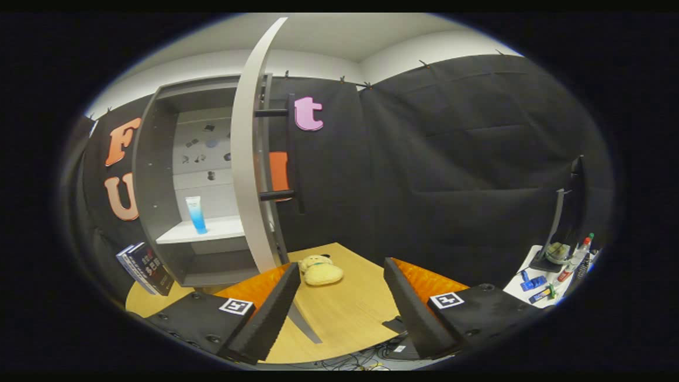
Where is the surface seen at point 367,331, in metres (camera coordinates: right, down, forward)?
(0.081, 0.449, 0.393)

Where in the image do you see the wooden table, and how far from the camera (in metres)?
(356, 309), 0.510 metres

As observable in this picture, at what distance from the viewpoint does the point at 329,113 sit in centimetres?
122.1

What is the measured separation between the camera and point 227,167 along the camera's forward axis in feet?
2.46

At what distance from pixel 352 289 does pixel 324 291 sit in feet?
0.35

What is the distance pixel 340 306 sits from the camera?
0.53 meters

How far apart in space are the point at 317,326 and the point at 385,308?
0.24 metres

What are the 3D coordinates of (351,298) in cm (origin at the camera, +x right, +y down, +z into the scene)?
(4.4, 43.1, 57.6)

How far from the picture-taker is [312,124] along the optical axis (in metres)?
1.16

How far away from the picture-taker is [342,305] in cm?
52.8

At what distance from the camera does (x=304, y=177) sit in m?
1.15

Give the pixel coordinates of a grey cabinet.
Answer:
[160,180]

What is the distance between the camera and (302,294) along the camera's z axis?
58.7 centimetres

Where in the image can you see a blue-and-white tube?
(196,214)

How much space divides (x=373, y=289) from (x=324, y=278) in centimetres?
19.5

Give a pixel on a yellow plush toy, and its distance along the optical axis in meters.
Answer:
[321,271], 0.702 meters

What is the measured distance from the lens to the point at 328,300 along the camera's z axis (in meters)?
0.55

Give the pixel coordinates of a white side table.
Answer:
(528, 274)
